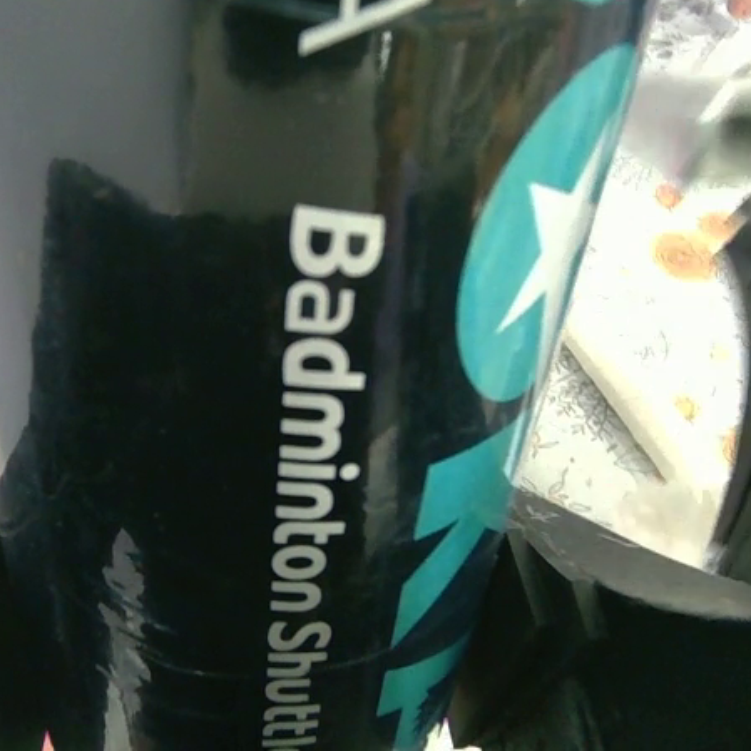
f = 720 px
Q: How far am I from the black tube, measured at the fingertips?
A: 10.4 centimetres, roughly.
